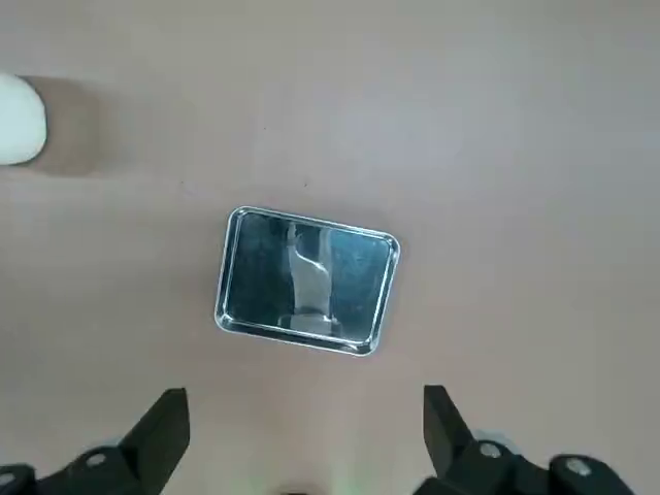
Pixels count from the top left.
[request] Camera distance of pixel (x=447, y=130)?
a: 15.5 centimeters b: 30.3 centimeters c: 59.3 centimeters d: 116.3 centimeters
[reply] c
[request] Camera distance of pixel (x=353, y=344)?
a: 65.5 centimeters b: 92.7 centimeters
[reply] a
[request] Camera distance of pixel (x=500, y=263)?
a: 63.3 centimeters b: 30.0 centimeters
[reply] a
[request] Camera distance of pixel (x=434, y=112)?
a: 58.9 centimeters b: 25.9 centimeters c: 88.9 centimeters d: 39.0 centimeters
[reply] a
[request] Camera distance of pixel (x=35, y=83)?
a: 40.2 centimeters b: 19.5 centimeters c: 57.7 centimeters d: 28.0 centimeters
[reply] c
